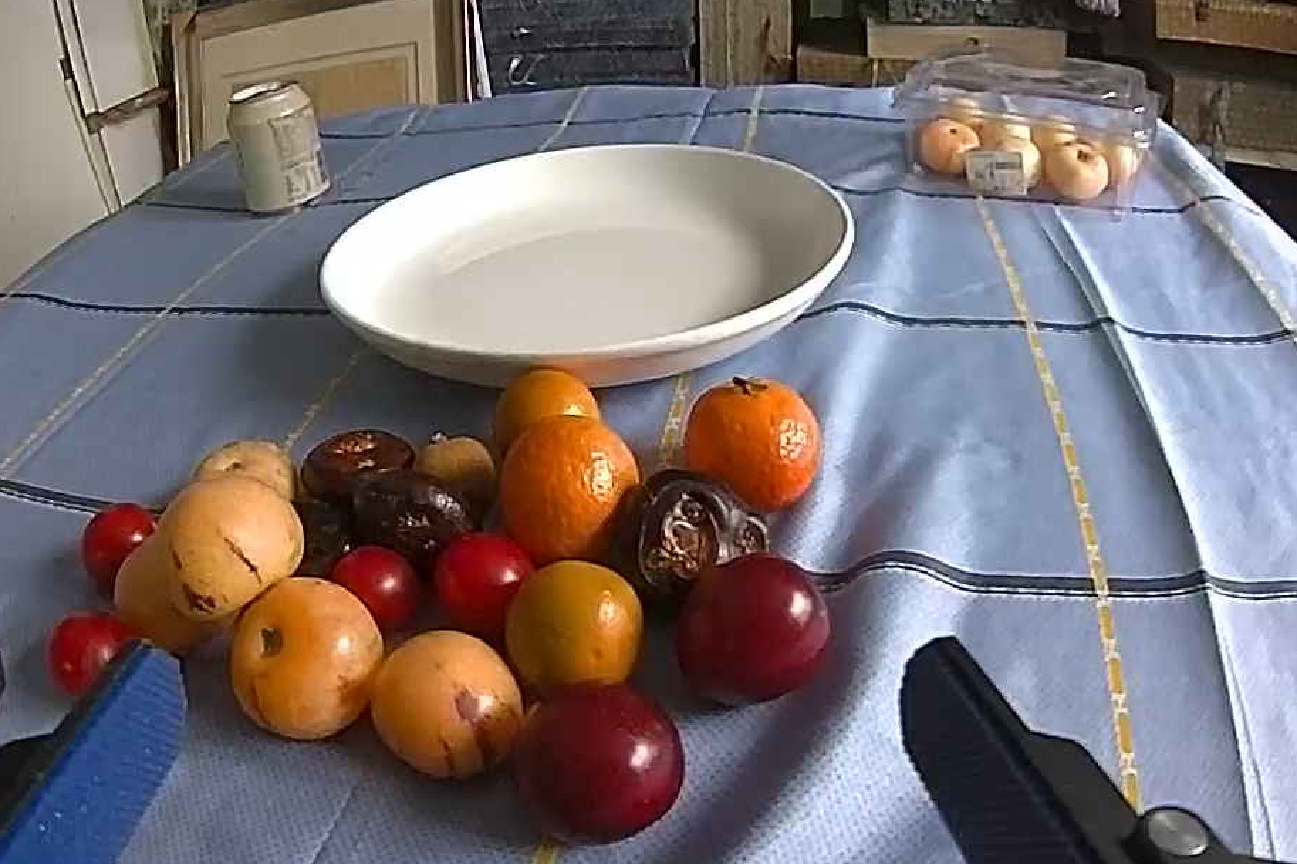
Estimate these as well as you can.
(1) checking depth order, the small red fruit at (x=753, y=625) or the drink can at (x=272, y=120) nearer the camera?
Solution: small red fruit
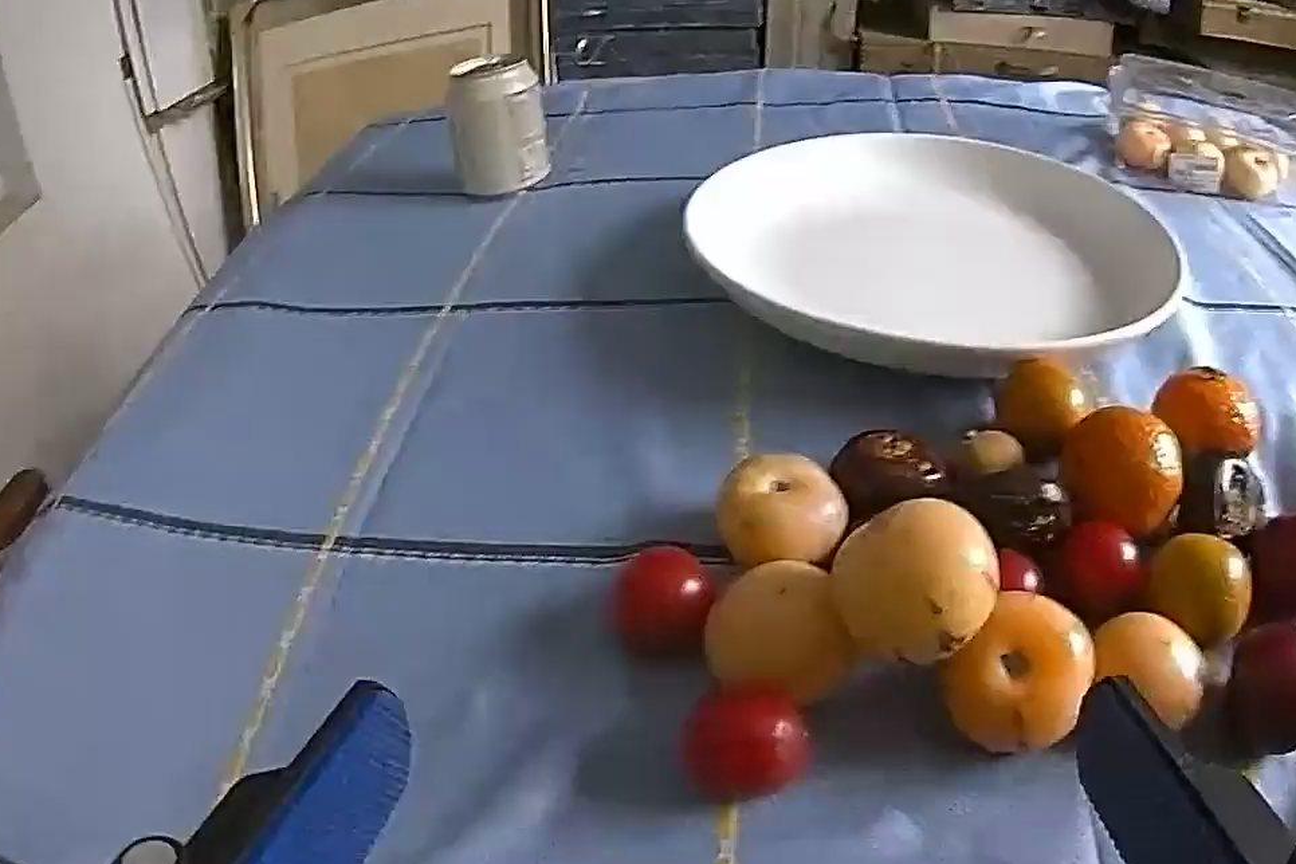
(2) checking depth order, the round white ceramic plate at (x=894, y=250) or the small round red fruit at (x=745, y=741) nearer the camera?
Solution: small round red fruit
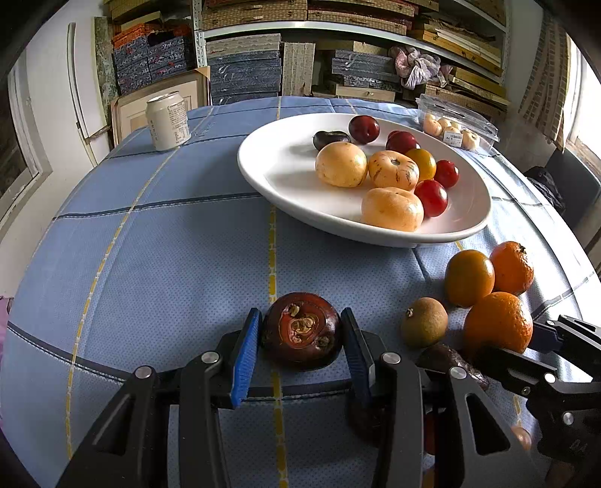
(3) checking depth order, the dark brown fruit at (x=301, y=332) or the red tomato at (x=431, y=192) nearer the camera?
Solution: dark brown fruit
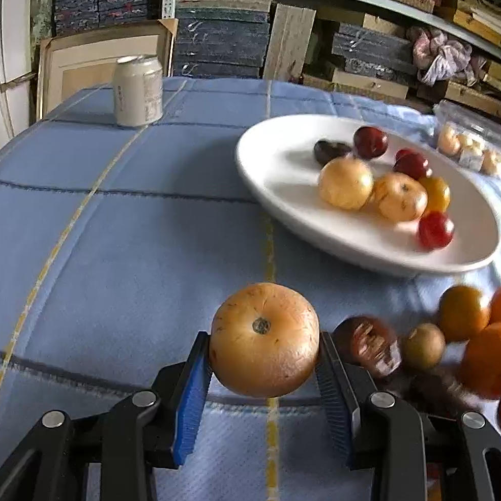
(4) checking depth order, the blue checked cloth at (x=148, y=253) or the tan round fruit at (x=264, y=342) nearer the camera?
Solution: tan round fruit
